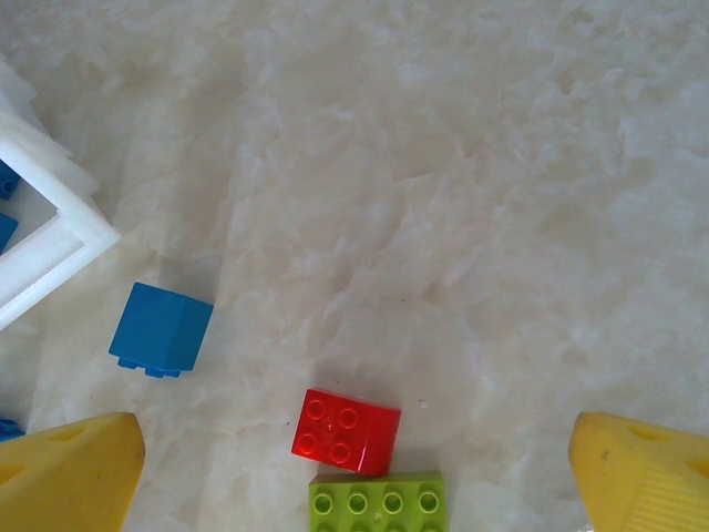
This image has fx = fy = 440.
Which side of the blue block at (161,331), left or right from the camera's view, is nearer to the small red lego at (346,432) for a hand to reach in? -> right
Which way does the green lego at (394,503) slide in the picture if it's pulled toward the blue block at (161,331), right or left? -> left
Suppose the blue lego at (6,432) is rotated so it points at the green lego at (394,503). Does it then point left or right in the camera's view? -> right
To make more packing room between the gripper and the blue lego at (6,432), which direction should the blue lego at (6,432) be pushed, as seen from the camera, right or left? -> left
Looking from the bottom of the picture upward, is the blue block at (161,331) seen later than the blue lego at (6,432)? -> yes
